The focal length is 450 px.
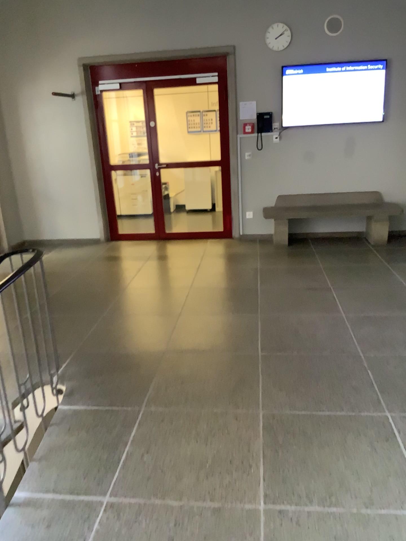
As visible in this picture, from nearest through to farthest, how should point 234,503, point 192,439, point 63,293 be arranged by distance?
point 234,503 → point 192,439 → point 63,293

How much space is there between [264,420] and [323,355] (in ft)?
2.79

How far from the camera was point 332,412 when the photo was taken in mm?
2520

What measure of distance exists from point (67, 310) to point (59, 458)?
79.2 inches

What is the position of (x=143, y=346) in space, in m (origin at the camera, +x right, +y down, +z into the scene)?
(-0.44, 0.62, 3.41)

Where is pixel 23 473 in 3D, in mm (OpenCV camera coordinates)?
(-862, 1008, 2186)

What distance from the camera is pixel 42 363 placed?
2557mm

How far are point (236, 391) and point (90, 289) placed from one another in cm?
239

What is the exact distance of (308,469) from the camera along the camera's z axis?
83.7 inches

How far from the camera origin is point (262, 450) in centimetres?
226

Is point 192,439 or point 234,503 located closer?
point 234,503

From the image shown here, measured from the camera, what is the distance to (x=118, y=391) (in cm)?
284

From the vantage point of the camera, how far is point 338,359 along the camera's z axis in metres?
3.06

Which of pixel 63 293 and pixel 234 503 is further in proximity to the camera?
pixel 63 293

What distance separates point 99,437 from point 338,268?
3303 millimetres

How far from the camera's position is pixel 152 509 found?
195 centimetres

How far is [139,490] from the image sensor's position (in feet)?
6.74

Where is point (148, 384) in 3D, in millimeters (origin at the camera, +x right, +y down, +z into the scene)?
(-345, 768, 2896)

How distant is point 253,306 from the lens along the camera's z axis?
4055mm

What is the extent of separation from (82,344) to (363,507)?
7.49 feet

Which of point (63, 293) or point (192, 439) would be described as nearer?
point (192, 439)

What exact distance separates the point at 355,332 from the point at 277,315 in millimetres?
667

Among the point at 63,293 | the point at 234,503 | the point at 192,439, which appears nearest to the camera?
the point at 234,503
